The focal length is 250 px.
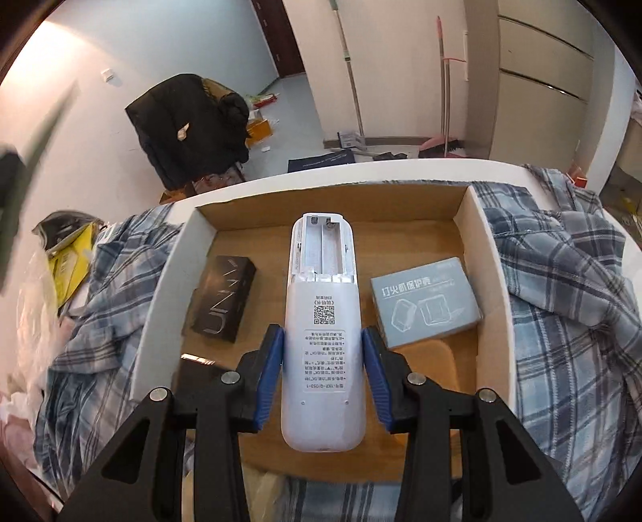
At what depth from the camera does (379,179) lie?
23.9cm

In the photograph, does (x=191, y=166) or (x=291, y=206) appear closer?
(x=291, y=206)

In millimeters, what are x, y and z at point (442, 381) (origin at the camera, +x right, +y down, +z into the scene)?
(69, 63, 116)

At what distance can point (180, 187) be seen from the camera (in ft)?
4.304

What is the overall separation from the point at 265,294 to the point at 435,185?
0.502 feet

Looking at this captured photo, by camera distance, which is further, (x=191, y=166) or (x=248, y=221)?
(x=191, y=166)

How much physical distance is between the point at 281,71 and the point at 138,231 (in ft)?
13.983

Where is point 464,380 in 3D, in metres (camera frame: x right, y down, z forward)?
(0.090, 0.070, 0.124)

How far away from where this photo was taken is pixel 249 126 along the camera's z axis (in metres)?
1.773

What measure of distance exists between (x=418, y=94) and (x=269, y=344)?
1.538 metres

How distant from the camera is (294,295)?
119mm

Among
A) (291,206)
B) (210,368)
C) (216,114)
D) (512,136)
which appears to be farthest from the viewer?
(216,114)

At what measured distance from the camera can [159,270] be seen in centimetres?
22.5

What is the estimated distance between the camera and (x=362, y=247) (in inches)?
7.46

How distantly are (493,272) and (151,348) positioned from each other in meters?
0.243

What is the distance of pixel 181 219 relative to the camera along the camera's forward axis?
283 mm

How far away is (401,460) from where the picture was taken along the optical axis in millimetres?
104
